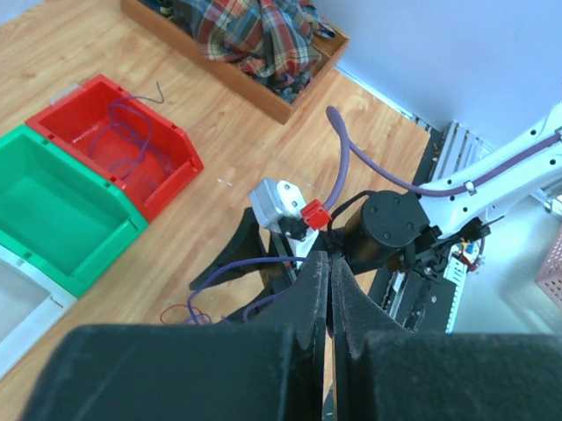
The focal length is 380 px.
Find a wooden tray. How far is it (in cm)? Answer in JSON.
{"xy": [270, 104], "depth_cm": 67.4}
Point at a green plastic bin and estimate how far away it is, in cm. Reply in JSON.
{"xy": [35, 201], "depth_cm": 49.2}
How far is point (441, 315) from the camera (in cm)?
65.8
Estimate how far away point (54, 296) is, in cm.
41.9
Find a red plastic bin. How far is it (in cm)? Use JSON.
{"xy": [152, 179], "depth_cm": 56.2}
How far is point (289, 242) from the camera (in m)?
0.34
